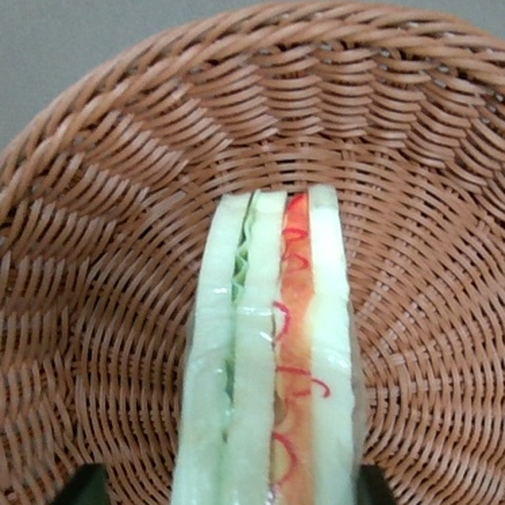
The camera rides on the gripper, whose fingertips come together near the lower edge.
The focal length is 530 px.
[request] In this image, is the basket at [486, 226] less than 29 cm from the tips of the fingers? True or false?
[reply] true
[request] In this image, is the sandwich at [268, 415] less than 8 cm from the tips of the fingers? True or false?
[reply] true
